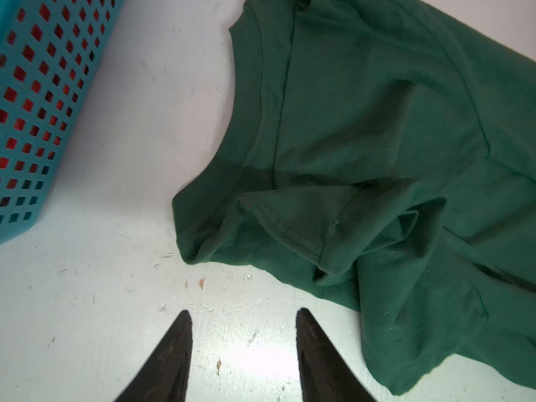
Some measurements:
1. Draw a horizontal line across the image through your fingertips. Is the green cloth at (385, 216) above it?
Yep.
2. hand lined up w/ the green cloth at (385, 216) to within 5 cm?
Nope.
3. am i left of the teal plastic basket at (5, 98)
Nope.
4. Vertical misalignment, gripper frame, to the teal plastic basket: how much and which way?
7.9 cm up.
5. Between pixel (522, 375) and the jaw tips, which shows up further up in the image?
The jaw tips.
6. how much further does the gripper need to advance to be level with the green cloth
5.5 cm.
